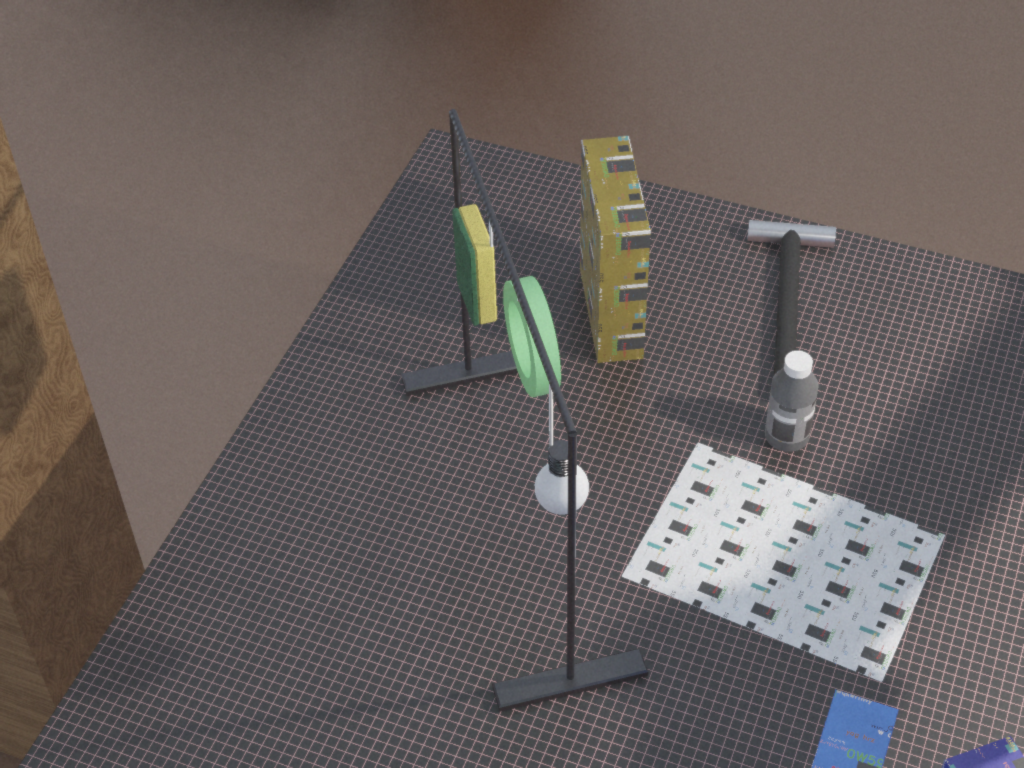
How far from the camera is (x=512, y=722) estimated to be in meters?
1.740

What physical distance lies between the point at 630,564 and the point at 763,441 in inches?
9.31

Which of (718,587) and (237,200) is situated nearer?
(718,587)

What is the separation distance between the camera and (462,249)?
171.5 centimetres

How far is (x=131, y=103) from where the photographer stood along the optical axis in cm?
356.7

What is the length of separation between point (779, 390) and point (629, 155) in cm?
33.0

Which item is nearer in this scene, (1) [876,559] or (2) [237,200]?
(1) [876,559]

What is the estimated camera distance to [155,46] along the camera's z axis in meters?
3.693

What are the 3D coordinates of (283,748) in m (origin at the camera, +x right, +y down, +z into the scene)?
(-0.232, 0.370, 1.726)

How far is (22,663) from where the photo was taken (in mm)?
2286

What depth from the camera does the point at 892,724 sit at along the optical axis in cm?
151.9

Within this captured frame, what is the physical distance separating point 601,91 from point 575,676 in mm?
2024

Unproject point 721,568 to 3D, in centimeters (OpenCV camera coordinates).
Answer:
(22.9, 20.2, 186.0)

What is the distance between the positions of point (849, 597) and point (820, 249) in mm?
536

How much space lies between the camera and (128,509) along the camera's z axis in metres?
2.862

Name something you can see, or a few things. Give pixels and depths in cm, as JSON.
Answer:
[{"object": "box", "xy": [613, 248], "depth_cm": 191.8}]

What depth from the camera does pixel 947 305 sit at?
2114 mm

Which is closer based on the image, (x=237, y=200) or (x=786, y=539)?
(x=786, y=539)
